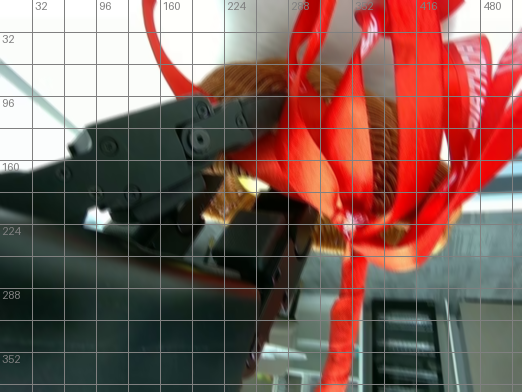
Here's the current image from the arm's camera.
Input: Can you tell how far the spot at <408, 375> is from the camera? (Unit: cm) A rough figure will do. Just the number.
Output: 289
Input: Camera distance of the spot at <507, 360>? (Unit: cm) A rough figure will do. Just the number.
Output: 259
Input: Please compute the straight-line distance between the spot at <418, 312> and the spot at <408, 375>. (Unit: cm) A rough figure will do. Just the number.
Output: 56
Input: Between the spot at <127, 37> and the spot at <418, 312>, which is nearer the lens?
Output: spot at <127, 37>
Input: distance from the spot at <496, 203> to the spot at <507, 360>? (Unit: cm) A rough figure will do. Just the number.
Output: 314
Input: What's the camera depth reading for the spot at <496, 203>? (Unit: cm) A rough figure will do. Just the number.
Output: 33
